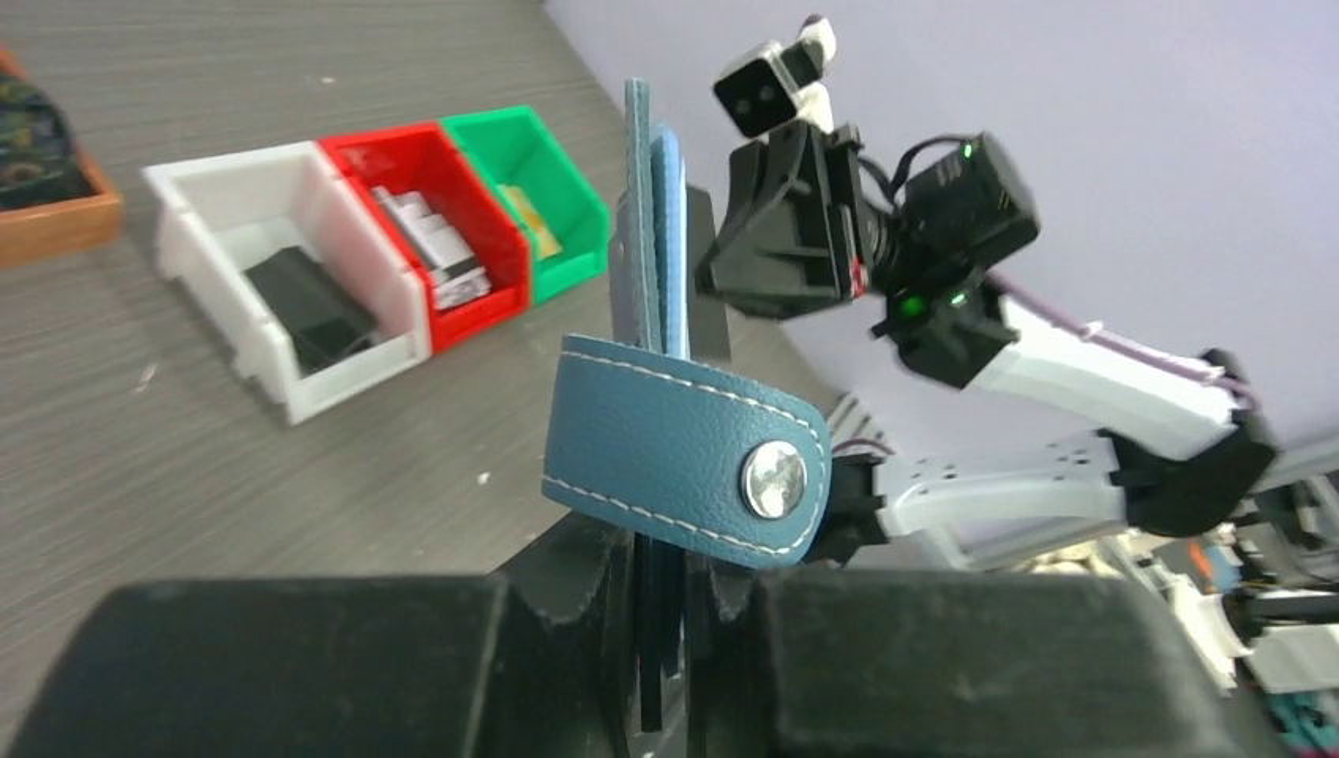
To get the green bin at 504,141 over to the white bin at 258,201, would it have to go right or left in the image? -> left
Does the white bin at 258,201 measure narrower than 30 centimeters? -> yes
